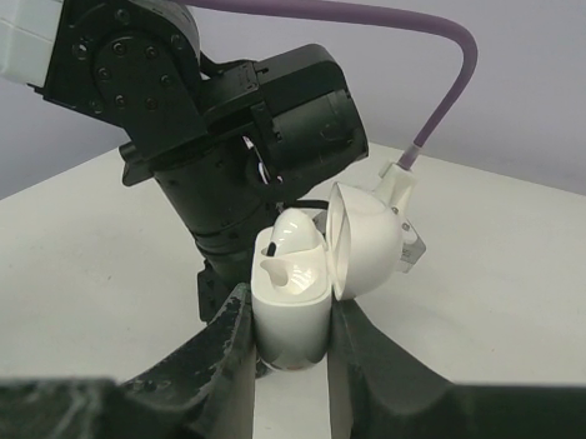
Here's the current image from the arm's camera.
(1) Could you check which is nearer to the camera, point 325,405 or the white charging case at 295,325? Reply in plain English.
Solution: The white charging case at 295,325.
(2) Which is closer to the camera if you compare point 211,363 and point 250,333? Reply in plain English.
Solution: Point 211,363 is closer to the camera.
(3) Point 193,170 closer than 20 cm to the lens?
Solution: No
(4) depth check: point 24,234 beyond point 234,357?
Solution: Yes
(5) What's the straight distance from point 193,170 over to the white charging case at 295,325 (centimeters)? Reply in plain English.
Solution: Around 16.5 cm.
